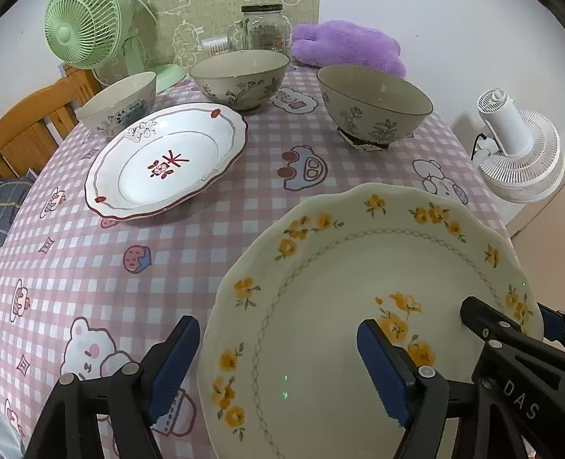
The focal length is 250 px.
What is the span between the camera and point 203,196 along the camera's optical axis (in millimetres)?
215

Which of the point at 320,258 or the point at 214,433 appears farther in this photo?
the point at 320,258

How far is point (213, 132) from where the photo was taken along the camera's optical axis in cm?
24.9

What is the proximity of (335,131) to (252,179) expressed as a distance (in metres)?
0.126

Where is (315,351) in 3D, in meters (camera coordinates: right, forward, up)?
(0.018, 0.120, -0.066)

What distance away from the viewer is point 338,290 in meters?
0.137

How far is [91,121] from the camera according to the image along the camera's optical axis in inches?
8.44

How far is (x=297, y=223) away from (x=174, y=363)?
0.311 ft

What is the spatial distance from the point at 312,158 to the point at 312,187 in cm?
4.3

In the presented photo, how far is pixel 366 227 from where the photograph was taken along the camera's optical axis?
5.81 inches

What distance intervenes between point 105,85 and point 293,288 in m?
0.724

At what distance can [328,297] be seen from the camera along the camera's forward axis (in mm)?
135

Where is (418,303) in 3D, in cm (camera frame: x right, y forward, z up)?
(8.7, 13.3, -4.5)

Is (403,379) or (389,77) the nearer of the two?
(403,379)

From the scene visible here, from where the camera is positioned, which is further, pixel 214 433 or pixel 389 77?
pixel 389 77

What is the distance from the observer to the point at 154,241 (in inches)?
7.41

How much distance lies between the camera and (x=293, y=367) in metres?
0.113

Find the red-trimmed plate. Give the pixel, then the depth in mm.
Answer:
(167, 160), 237 mm
